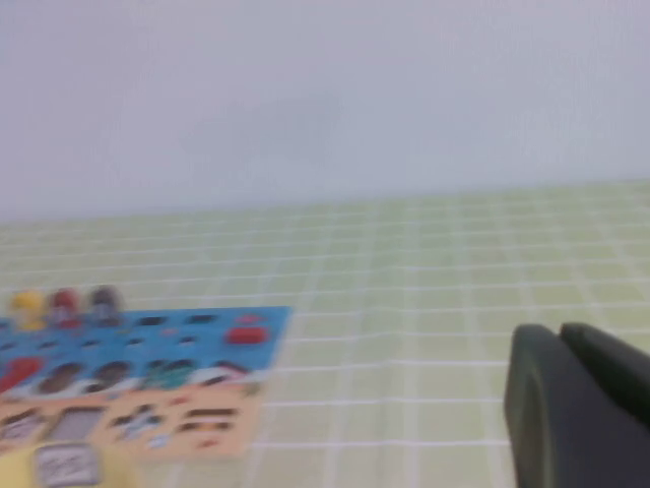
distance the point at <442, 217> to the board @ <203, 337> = 32.5 centimetres
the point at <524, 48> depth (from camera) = 68.6 centimetres
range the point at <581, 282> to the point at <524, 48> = 29.3 centimetres
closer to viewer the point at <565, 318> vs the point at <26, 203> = The point at <565, 318>
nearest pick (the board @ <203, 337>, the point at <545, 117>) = The board @ <203, 337>
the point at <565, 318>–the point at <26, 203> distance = 70.1 centimetres
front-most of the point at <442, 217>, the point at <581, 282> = The point at <581, 282>
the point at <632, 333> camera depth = 46.0 centimetres
